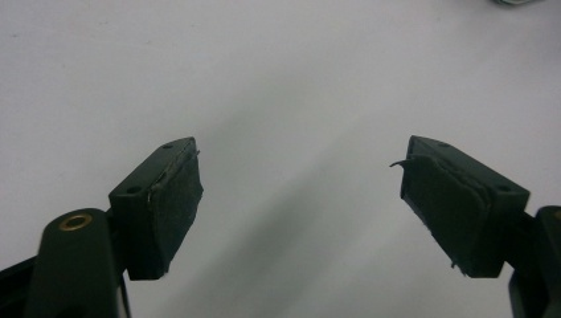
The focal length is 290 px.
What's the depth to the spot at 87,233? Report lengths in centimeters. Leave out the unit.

6.4

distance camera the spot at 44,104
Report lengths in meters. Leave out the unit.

0.164

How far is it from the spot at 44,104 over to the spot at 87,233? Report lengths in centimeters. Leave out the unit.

14.5

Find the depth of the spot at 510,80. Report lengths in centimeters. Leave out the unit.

19.4

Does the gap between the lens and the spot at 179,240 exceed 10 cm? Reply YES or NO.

NO

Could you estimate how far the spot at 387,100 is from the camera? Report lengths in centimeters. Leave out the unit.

18.2

